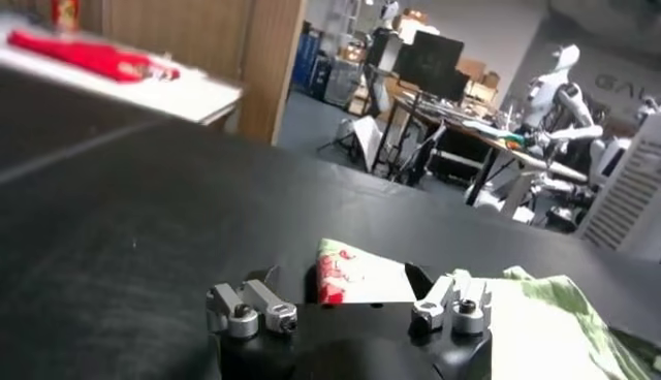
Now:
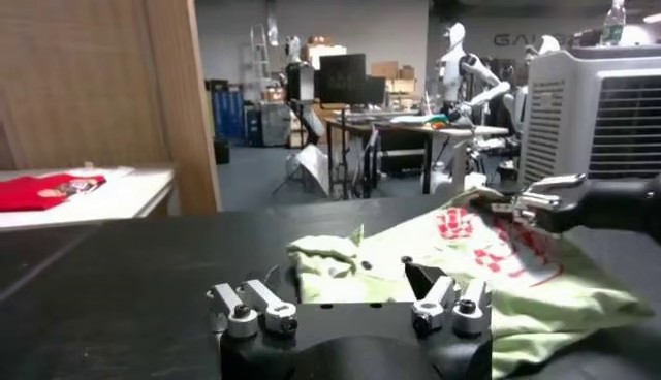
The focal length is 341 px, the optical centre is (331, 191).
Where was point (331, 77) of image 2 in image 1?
[420, 57]
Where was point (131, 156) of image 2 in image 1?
[206, 62]
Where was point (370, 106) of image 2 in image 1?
[443, 100]
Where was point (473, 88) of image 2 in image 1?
[559, 121]
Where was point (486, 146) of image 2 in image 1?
[552, 185]
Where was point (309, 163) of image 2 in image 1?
[362, 134]
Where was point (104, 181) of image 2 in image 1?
[178, 76]
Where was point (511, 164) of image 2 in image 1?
[565, 213]
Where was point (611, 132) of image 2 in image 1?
out of view
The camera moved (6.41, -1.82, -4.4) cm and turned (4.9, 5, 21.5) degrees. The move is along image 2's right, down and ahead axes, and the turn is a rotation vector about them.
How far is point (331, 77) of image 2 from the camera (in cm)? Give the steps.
In image 1: (420, 57)
Lens distortion: small
Corrected for the turn = (420, 57) rotated by (-4.9, -5, -21.5) degrees = (340, 74)
Shift in x = 340 - 331 = 9 px, too small to triangulate
Estimated depth: about 227.6 cm
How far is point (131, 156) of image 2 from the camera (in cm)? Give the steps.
In image 1: (206, 62)
Lens distortion: small
Corrected for the turn = (206, 62) rotated by (-4.9, -5, -21.5) degrees = (140, 150)
Shift in x = 140 - 131 = 9 px, too small to triangulate
Estimated depth: about 133.8 cm
